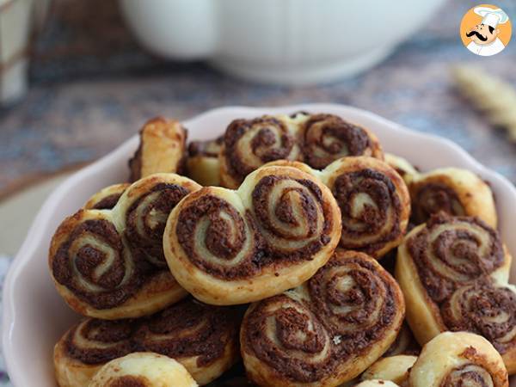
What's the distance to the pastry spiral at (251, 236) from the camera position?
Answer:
16.6 inches
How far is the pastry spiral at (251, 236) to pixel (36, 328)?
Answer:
4.3 inches
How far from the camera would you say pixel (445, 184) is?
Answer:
19.5 inches
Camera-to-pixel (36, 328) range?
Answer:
18.7 inches
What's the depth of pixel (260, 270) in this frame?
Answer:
16.5 inches
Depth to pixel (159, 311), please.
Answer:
17.6 inches
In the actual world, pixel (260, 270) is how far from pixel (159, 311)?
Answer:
2.0 inches
